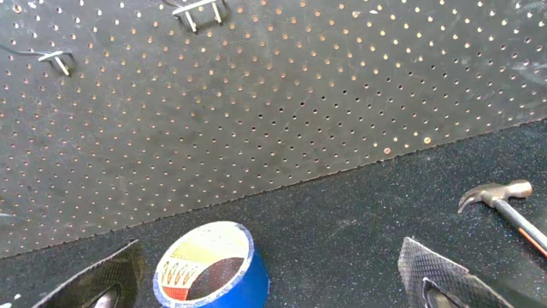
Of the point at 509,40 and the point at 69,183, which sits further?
the point at 69,183

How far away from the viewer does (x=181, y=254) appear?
269 millimetres

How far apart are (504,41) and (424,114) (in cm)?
10.7

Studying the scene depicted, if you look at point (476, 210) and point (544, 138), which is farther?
point (544, 138)

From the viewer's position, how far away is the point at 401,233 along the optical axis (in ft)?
0.867

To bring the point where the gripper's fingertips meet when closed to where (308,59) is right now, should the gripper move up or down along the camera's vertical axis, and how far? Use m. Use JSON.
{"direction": "up", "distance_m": 0.138}

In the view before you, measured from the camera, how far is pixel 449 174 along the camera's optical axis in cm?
30.7

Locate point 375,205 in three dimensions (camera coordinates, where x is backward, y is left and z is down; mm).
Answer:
(-302, -112, 53)

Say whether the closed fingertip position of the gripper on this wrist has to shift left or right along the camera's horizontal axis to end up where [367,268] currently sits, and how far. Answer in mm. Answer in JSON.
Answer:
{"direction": "right", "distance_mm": 84}

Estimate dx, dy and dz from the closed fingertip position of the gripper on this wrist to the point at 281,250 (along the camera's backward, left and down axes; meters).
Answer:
(-0.190, -0.010, 0.066)

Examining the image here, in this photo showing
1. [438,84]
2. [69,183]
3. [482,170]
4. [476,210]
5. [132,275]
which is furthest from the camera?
[69,183]

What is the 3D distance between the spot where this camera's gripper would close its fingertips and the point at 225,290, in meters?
0.134

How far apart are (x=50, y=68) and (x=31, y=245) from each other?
0.953ft

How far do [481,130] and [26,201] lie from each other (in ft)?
2.016

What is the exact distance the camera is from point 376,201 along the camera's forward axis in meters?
0.306

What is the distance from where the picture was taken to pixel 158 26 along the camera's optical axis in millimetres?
294

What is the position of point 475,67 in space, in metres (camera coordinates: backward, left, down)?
(-0.314, -0.230, -0.101)

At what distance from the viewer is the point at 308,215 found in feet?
1.049

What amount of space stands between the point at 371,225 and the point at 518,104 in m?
0.238

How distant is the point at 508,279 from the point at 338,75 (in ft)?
0.772

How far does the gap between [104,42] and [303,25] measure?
215mm

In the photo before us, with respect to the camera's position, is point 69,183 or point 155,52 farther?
point 69,183

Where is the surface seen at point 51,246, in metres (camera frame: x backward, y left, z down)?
(-0.415, 0.330, 0.135)

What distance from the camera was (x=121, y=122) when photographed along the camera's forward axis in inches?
13.44

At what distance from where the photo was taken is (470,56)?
1.013 feet

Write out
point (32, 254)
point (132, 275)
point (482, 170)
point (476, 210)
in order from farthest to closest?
1. point (32, 254)
2. point (482, 170)
3. point (476, 210)
4. point (132, 275)

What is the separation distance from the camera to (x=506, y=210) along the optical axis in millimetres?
241
